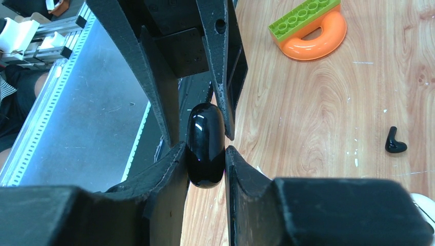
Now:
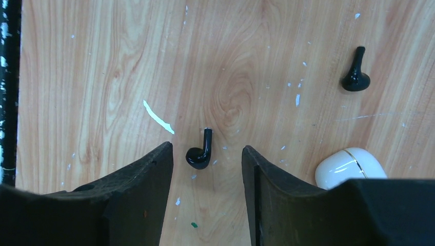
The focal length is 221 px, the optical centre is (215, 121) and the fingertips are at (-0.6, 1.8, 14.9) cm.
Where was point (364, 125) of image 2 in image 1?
[419, 180]
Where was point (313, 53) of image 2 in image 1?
[360, 133]
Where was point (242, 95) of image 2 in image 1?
[317, 161]
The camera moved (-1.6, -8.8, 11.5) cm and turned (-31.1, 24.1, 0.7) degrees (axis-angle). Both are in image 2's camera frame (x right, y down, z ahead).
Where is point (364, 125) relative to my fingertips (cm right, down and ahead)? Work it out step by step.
Same point in image 1: (419, 180)
Lens distortion: small
Corrected for the turn = (419, 180) rotated by (31.1, -24.1, -0.7) degrees = (290, 54)
Parallax in x = 290 − 364 = -74 px
Pixels from centre = 290 − 215 = 75 px
Depth = (focal length × move right − pixels from centre × move ahead) ÷ parallax = (221 × (-1.6) − 75 × 11.5) ÷ (-74) = (-353.6 − 862.5) ÷ (-74) = -1216.1 ÷ (-74) = 16.4 cm
Right of the camera ≈ 11.2 cm
Down from the camera ≈ 0.3 cm
From the fingertips = (right, down, depth) − fingertips = (11.2, 0.3, 16.4) − (-0.6, 1.8, 14.9) = (11.8, -1.5, 1.5) cm
If I closed now, would that point be between the fingertips? no
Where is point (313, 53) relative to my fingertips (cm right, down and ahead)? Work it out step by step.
Same point in image 1: (360, 133)
Lens distortion: small
Corrected for the turn = (360, 133) rotated by (31.1, -24.1, -0.7) degrees = (258, 10)
Parallax in x = 258 − 313 = -55 px
Pixels from centre = 258 − 215 = 43 px
Depth = (focal length × move right − pixels from centre × move ahead) ÷ parallax = (221 × (-1.6) − 43 × 11.5) ÷ (-55) = (-353.6 − 494.5) ÷ (-55) = -848.1 ÷ (-55) = 15.4 cm
Right of the camera = (x − centre x) × depth ÷ focal length = (313 − 215) × 15.4 ÷ 221 = 6.8 cm
Down from the camera = (y − centre y) × depth ÷ focal length = (53 − 121) × 15.4 ÷ 221 = -4.7 cm
From the fingertips = (right, down, depth) − fingertips = (6.8, -4.7, 15.4) − (-0.6, 1.8, 14.9) = (7.4, -6.5, 0.5) cm
If I closed now, would that point be between the fingertips? no
